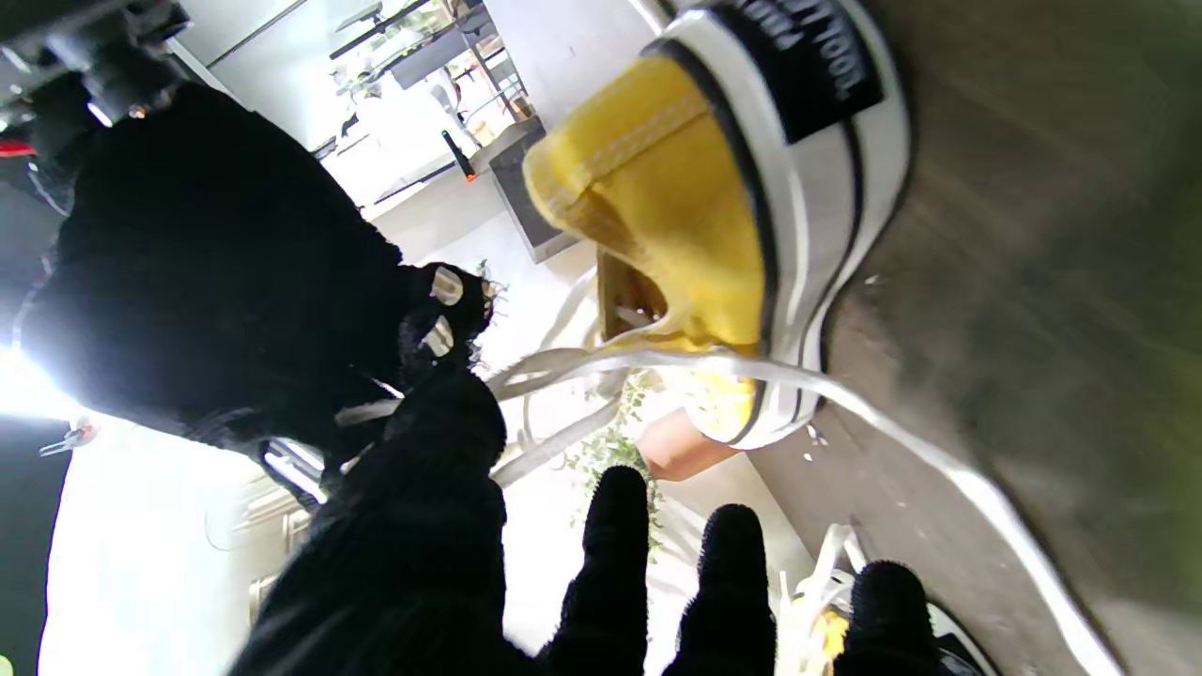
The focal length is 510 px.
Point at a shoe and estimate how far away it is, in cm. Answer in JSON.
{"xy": [724, 165], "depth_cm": 9.1}
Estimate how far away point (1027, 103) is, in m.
0.070
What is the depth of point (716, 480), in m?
0.560
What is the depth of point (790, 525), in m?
0.515
